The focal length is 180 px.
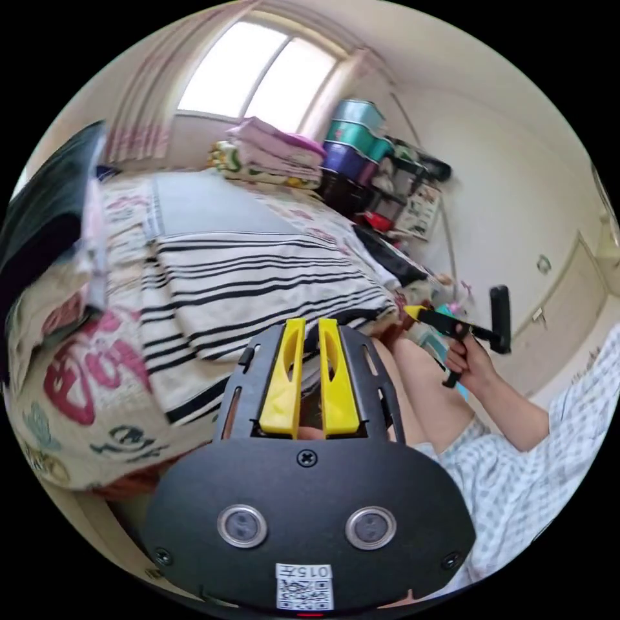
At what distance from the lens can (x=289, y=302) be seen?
32.8cm

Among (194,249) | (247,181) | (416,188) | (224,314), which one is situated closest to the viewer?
(224,314)

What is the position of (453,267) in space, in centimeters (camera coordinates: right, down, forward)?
(170.7, -57.5, 174.3)

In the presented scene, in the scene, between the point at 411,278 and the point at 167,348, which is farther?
the point at 411,278

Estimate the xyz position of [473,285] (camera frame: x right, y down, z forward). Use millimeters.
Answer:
(1892, -348, 1597)

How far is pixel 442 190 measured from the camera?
1.535 m

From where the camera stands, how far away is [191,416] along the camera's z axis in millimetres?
167

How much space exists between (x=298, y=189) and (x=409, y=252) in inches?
59.81

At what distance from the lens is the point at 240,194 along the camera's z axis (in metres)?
0.771

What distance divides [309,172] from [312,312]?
1631 millimetres

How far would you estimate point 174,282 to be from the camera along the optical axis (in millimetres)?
242

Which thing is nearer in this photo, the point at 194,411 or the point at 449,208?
the point at 194,411

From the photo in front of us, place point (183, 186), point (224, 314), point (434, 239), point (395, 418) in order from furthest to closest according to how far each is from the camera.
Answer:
point (434, 239), point (183, 186), point (224, 314), point (395, 418)

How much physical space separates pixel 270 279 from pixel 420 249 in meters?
2.305

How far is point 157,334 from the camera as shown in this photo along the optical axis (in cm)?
19.1

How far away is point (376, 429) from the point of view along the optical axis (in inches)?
2.29

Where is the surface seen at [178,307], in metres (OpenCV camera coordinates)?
(-0.192, -0.011, 0.221)

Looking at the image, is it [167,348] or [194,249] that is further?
[194,249]

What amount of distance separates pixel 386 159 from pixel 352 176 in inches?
20.01

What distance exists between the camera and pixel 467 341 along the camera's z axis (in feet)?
0.728

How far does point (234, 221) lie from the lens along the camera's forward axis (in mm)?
505

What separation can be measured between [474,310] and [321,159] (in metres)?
2.265

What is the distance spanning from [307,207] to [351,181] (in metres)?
1.173
